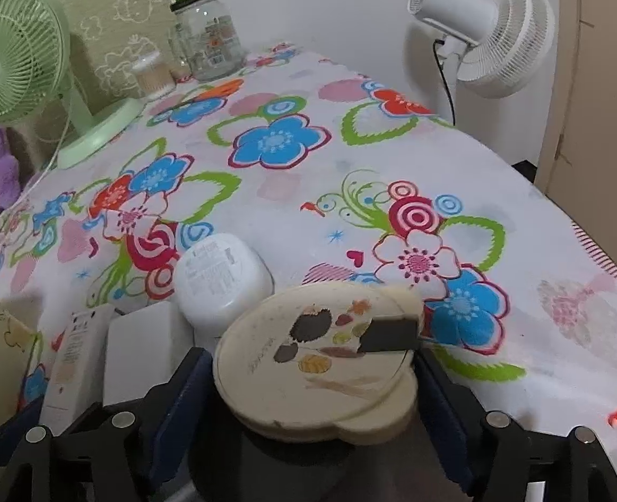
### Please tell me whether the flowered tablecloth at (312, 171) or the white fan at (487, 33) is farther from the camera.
The white fan.

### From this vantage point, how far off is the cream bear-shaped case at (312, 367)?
10.0 centimetres.

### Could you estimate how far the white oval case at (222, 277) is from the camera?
14.3 centimetres.

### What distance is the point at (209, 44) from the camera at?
38.3 centimetres.

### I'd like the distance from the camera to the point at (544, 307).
11.7 centimetres.

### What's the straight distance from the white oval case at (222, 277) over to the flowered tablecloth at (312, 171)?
10.3 centimetres.

